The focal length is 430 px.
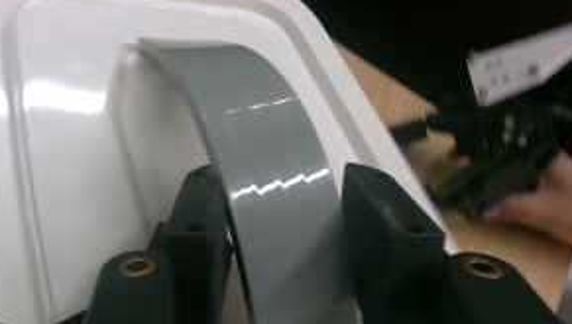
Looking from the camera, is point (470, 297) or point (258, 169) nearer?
point (470, 297)

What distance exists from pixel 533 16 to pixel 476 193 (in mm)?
542

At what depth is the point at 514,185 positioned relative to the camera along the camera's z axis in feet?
1.156

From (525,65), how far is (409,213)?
296 mm

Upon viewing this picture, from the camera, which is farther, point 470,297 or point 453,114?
point 453,114

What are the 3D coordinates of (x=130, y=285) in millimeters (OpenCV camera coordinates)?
(-24, 19, 64)

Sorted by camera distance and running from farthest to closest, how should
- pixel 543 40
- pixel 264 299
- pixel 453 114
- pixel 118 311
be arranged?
pixel 453 114, pixel 543 40, pixel 264 299, pixel 118 311

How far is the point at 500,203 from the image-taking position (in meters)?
0.379

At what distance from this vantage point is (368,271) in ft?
0.289

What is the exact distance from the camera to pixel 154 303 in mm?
60

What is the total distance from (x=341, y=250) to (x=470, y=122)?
1.033 feet

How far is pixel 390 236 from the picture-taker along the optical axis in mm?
79

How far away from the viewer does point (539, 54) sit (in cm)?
32.8

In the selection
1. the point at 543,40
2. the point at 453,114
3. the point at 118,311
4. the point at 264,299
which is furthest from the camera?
the point at 453,114

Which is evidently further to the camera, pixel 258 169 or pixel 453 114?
pixel 453 114

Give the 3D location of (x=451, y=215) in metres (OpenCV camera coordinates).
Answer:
(0.151, 0.050, 0.407)

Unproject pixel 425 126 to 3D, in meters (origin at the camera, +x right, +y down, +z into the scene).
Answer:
(0.128, -0.032, 0.413)

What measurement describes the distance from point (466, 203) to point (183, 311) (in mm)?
315

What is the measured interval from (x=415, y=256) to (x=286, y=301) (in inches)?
1.09

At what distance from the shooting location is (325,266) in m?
0.094

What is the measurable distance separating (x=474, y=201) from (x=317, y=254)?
0.288 m

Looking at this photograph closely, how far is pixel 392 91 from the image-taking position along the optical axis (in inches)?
20.35

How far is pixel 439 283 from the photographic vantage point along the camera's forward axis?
0.248 ft
